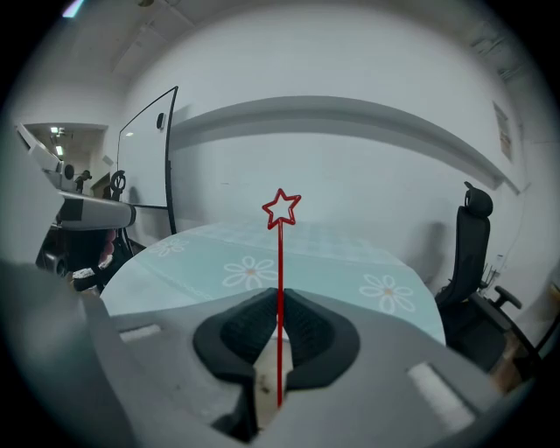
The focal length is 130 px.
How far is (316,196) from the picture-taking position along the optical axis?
0.82 metres

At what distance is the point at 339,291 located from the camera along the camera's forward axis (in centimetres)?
28.6

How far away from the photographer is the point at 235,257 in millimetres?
415

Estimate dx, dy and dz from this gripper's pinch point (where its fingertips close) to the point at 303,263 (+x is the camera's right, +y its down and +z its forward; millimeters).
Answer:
(76, 75, 296)

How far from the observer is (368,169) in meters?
0.70

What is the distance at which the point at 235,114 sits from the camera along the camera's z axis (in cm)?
72.8

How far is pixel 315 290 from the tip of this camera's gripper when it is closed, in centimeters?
23.7

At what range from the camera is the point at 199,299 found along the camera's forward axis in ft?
0.78

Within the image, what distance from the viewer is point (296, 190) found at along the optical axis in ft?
2.74

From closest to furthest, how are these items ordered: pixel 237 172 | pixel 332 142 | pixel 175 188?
1. pixel 332 142
2. pixel 237 172
3. pixel 175 188

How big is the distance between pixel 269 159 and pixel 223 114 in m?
0.47

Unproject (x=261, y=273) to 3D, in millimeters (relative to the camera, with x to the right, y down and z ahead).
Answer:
(-56, 139, 350)

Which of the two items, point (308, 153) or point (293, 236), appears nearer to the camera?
point (293, 236)

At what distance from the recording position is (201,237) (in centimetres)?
54.0

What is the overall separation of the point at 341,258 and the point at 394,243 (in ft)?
2.23

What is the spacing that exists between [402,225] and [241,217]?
1.17 meters

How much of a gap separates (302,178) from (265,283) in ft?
2.23

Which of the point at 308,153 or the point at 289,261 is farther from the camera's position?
the point at 308,153

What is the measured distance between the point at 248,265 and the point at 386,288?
39.8cm

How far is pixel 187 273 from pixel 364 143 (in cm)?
106.3

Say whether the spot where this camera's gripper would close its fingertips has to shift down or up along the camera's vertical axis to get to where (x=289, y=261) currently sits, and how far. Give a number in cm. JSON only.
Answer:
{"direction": "down", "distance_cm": 7.0}

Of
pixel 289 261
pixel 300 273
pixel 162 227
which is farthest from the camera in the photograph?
pixel 162 227

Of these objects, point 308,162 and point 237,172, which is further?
point 237,172

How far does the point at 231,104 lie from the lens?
0.62 metres

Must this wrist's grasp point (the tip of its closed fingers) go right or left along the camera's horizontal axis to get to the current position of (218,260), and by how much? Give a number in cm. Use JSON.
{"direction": "left", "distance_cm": 19.4}

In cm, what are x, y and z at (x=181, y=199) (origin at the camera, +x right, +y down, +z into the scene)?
(-93.8, -21.7, 106.3)

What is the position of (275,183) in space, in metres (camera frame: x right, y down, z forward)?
(-0.041, -0.263, 0.852)
